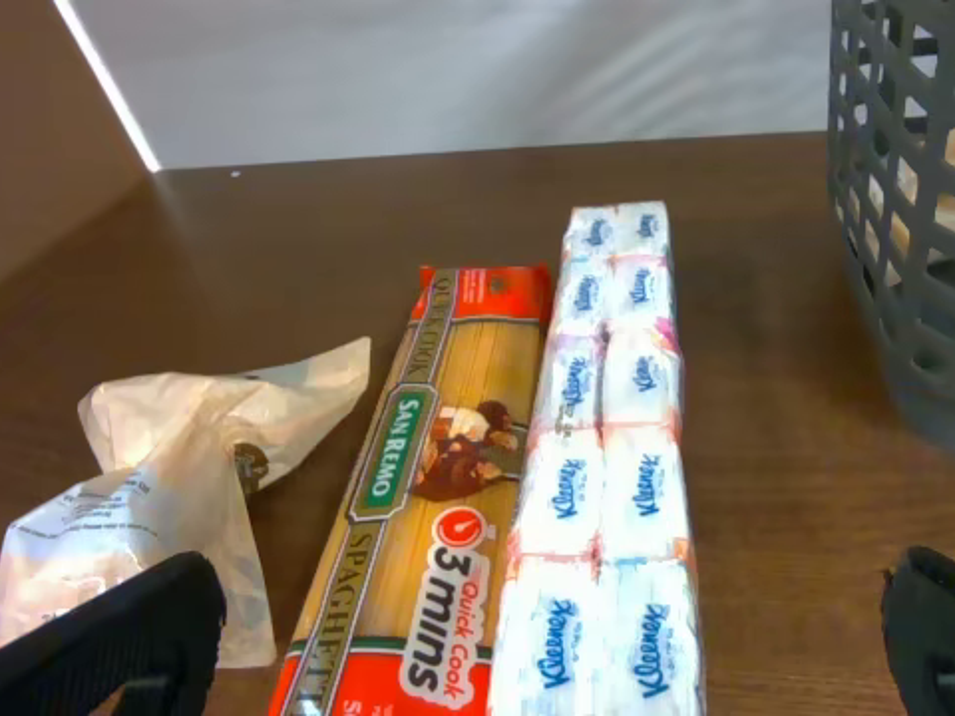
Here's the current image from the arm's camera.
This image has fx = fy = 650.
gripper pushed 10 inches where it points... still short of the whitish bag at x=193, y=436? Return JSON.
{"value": false}
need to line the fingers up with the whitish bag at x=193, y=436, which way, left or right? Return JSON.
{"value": "left"}
